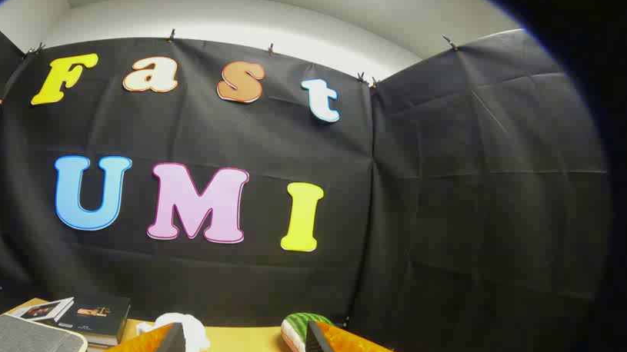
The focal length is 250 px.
### ok so point column 361, row 241 and point column 41, row 158, which one is further away from the camera in this shot
1: point column 41, row 158 2: point column 361, row 241
2

### So how far is point column 361, row 241 from point column 441, row 270?
1: 86.6 centimeters 2: 20.0 centimeters 3: 41.6 centimeters
3

### What's the depth to point column 371, row 315?
1: 149.9 centimeters 2: 91.9 centimeters
2

### Along the viewing direction, how far away is point column 429, row 197?
1: 89.8 centimeters 2: 47.9 centimeters
1

